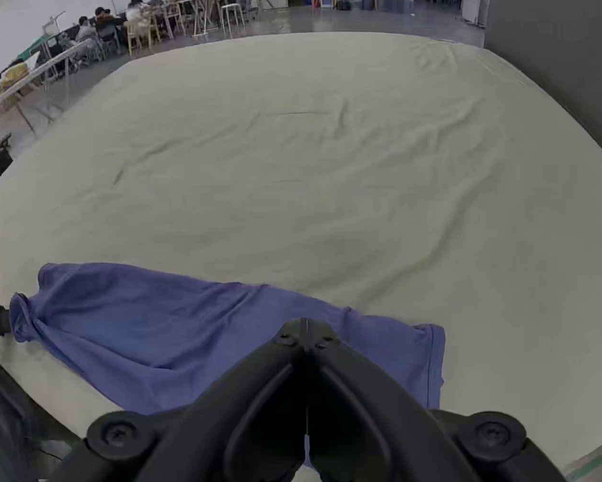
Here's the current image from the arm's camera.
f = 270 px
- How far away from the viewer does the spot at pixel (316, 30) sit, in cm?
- It's 321.6 cm away.
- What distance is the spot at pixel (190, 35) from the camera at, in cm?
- About 388.7 cm.
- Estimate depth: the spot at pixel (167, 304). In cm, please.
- Roughly 28.4 cm from the viewpoint.
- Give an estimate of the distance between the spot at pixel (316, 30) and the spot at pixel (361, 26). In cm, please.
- Approximately 83.7 cm.
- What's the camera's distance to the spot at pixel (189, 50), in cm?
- 101.3 cm.
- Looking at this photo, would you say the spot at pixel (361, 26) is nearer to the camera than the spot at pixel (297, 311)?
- no
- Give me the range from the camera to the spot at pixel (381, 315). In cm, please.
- Close to 26.7 cm.
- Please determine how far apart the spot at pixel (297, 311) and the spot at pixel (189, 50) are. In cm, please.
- Around 133.2 cm.
